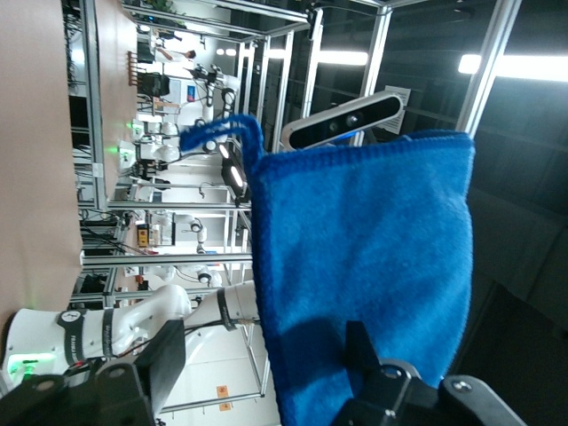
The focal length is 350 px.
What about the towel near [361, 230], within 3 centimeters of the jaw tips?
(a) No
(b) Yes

(a)

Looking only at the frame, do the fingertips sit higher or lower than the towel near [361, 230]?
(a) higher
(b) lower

(b)

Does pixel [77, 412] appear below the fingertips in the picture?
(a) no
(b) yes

(b)

